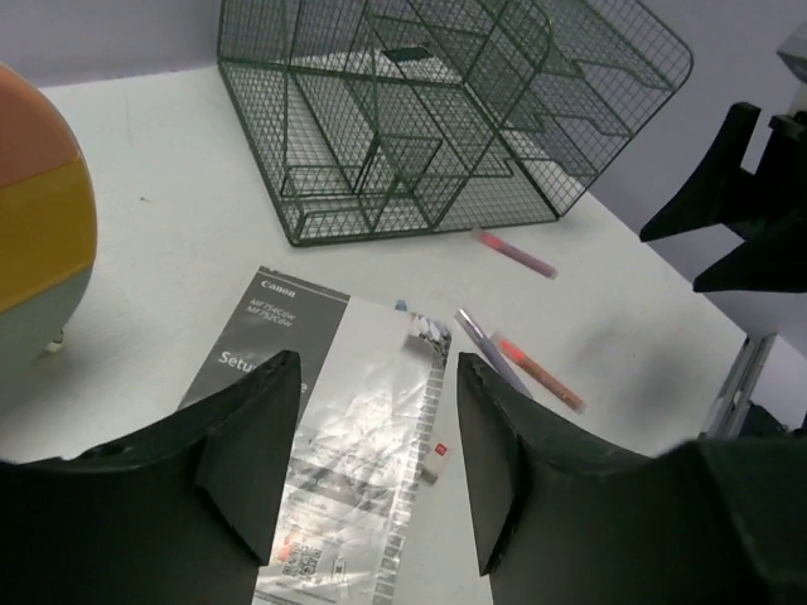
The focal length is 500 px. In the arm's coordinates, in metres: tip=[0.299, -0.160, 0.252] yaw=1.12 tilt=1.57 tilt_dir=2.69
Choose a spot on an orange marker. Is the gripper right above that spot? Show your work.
Orange marker: at (511, 352)
Spot straight below the gripper: (254, 548)
Gap right in the picture ≈ 0.222 m
Gap up in the picture ≈ 0.206 m
Picture right, in the arm's axes = (cos(yaw), sin(yaw)) = (cos(1.12), sin(1.12)) = (0.436, 0.900)
Picture up, in the arm's axes = (-sin(yaw), cos(yaw)) = (-0.900, 0.436)
Move = gap right × picture right + gap up × picture up = 0.222 × (0.436, 0.900) + 0.206 × (-0.900, 0.436) = (-0.089, 0.290) m
Goal = tip + move = (0.299, -0.160) + (-0.089, 0.290) = (0.210, 0.130) m
Length of the move = √((-0.089)² + 0.290²) = 0.303 m
Lined up (within 0.02 m)? 0.303 ≥ 0.02, so no
